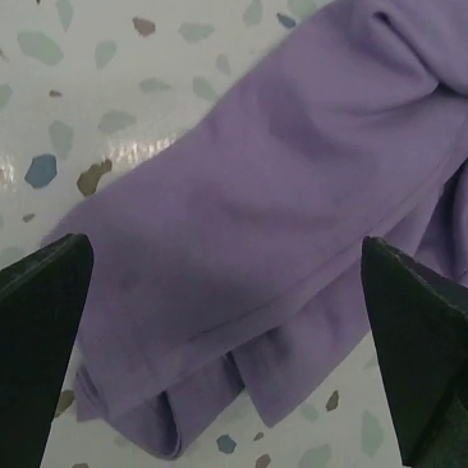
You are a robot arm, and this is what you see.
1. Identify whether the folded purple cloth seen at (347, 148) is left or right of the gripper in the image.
right
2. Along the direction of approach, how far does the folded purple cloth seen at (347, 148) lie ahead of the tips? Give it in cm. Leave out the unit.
7.4
